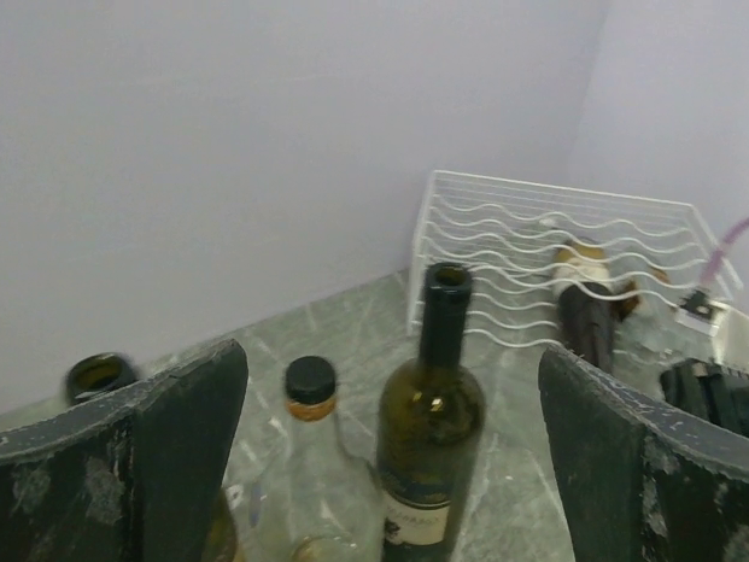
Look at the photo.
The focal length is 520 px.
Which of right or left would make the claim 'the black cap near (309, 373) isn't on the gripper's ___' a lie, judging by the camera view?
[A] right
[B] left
B
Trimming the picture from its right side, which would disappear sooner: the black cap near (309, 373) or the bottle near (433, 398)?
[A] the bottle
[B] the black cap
A
